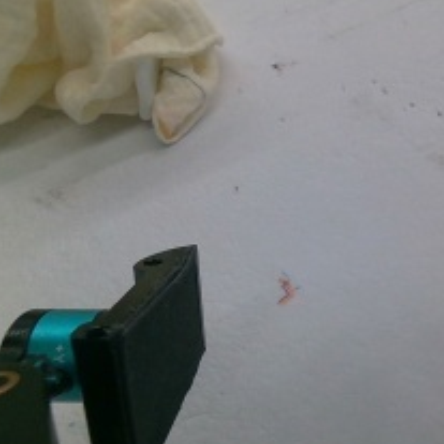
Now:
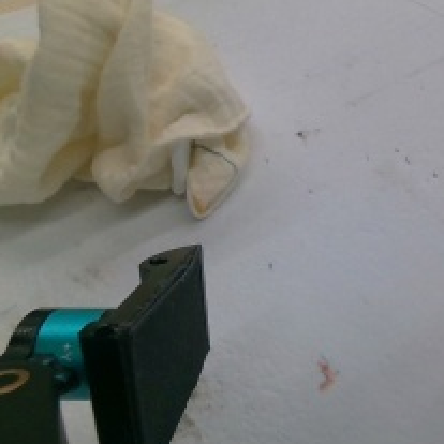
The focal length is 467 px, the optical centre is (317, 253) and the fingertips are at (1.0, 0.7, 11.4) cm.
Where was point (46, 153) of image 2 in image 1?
[2, 65]
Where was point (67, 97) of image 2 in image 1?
[21, 5]
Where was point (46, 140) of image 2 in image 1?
[0, 50]
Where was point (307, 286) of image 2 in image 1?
[273, 207]
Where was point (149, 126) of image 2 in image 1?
[111, 43]
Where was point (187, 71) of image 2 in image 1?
out of view
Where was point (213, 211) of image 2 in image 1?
[181, 137]
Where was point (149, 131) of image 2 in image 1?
[110, 48]
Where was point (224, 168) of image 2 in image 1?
[191, 91]
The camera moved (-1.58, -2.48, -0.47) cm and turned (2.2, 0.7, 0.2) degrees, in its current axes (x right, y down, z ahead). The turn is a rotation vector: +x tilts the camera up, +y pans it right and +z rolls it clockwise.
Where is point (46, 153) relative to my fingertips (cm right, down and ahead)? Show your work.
Match in image 1: (2, 65)
Lens distortion: small
Corrected for the turn = (2, 65) rotated by (-2.2, -0.7, -0.2) degrees = (-2, 85)
Shift in y = 85 - 153 = -68 px
Pixels from centre = 85 - 253 = -168 px
Depth = (focal length × move down - pixels from centre × move ahead) / shift = (467 × (-2.48) - (-168) × (-0.47)) / (-68) = (-1158.16 - 78.96) / (-68) = -1237.12 / (-68) = 18.2 cm
Right of the camera = (x - centre x) × depth / focal length = (46 - 317) × 18.2 / 467 = -10.6 cm
Down from the camera = (y - centre y) × depth / focal length = (153 - 253) × 18.2 / 467 = -3.9 cm
From the fingertips = (right, down, depth) - fingertips = (-10.6, -3.9, 18.2) - (1.0, 0.7, 11.4) = (-11.6, -4.6, 6.8) cm
Between the fingers? no
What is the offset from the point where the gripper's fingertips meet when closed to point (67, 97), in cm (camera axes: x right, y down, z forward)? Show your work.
Match in image 1: (21, 5)
Lens distortion: small
Corrected for the turn = (21, 5) rotated by (-2.2, -0.7, -0.2) degrees = (18, 27)
Shift in y = 27 - 97 = -70 px
Pixels from centre = 27 - 253 = -226 px
Depth = (focal length × move down - pixels from centre × move ahead) / shift = (467 × (-2.48) - (-226) × (-0.47)) / (-70) = (-1158.16 - 106.22) / (-70) = -1264.38 / (-70) = 18.1 cm
Right of the camera = (x - centre x) × depth / focal length = (67 - 317) × 18.1 / 467 = -9.7 cm
Down from the camera = (y - centre y) × depth / focal length = (97 - 253) × 18.1 / 467 = -6.0 cm
From the fingertips = (right, down, depth) - fingertips = (-9.7, -6.0, 18.1) - (1.0, 0.7, 11.4) = (-10.7, -6.7, 6.7) cm
Between the fingers? no
